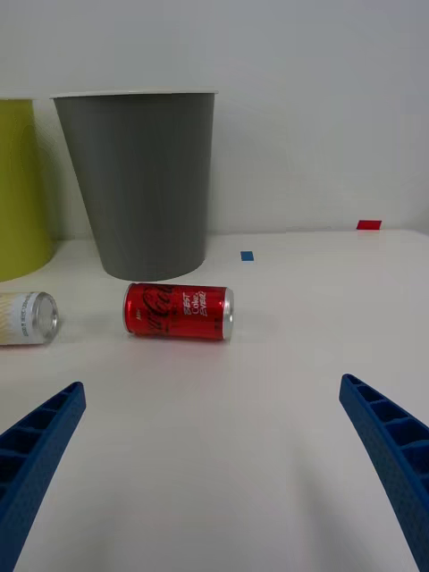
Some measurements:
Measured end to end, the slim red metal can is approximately 4.2 inches.
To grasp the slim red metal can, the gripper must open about 2.1 inches.
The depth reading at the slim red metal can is 13.2 inches.
